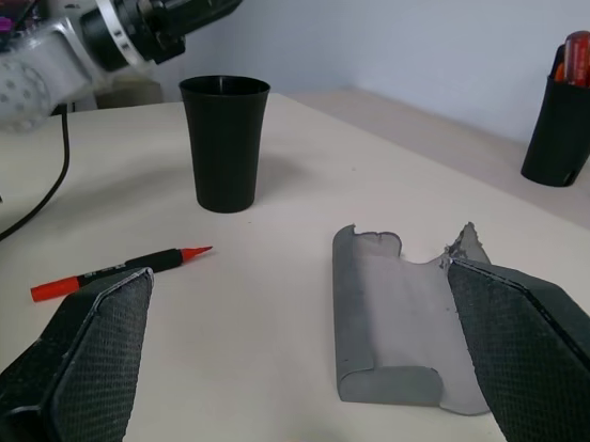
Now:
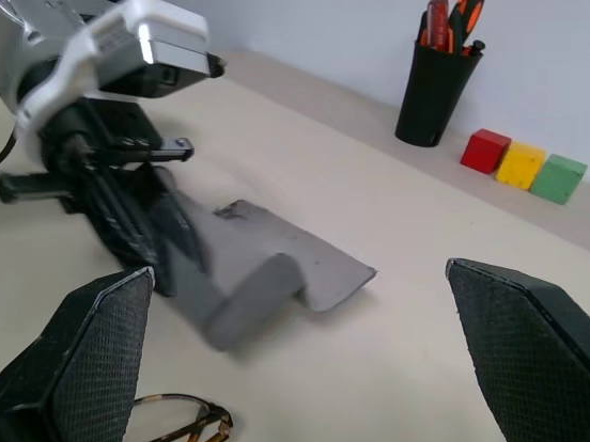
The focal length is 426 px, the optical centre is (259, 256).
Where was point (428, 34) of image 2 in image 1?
[564, 69]
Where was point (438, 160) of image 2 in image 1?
[574, 202]
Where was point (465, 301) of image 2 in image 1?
on the gripper
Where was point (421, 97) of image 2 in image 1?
[554, 134]
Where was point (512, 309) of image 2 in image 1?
on the gripper
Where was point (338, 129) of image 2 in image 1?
[456, 169]
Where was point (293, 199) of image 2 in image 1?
[414, 245]
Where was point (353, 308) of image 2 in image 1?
hidden
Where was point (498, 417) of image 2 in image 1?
on the gripper
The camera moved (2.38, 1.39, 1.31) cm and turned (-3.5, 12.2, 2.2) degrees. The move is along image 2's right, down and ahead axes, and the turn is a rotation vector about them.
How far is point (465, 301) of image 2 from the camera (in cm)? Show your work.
In image 1: it moves with the camera, so can't triangulate
Depth by eye: about 9.3 cm
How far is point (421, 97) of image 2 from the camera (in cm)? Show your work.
In image 1: (554, 134)
Lens distortion: small
Without the rotation = (554, 134) rotated by (3.5, -12.2, -2.2) degrees = (435, 112)
Shift in y = 112 - 97 = 15 px
Pixels from centre = 112 - 256 = -144 px
Depth = (focal length * move down - pixels from centre * move ahead) / shift = (426 * 1.39 - (-144) * 1.31) / 15 = (592.14 - (-188.64)) / 15 = 780.78 / 15 = 52.1 cm
